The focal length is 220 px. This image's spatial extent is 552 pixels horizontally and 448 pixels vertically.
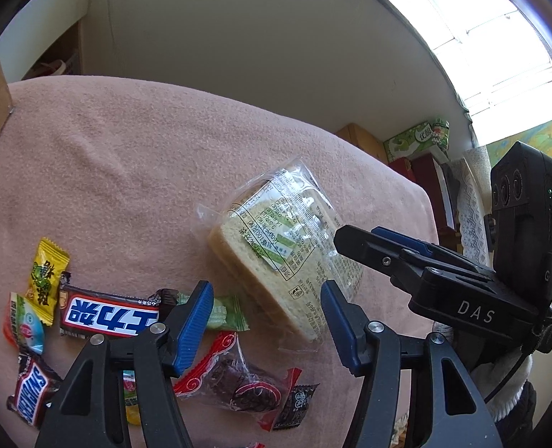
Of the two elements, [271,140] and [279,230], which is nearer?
[279,230]

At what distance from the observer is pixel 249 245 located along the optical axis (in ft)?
0.358

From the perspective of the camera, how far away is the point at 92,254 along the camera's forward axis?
9.6cm

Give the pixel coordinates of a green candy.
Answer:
(222, 312)

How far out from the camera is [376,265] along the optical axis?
9.6 cm

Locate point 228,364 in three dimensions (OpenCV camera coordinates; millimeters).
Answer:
(-27, 82, 107)

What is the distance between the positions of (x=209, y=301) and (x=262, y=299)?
30 millimetres

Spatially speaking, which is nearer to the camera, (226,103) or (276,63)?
(226,103)

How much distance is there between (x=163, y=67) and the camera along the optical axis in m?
0.418

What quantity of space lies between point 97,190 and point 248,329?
13.2cm

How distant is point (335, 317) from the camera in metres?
0.087

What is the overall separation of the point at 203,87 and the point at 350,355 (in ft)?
2.209

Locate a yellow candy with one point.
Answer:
[46,272]

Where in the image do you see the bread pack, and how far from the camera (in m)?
[283,251], 0.113 m

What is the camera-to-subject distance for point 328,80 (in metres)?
0.512

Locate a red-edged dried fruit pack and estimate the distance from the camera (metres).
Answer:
[236,378], 0.101 metres

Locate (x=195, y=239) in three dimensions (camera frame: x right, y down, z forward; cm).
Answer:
(-5.1, 1.0, 13.4)

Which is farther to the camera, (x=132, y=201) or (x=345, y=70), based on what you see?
(x=345, y=70)

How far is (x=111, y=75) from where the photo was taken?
1.259ft

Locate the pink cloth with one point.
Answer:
(129,162)

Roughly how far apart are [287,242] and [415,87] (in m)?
0.703

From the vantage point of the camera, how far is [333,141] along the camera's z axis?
227 mm
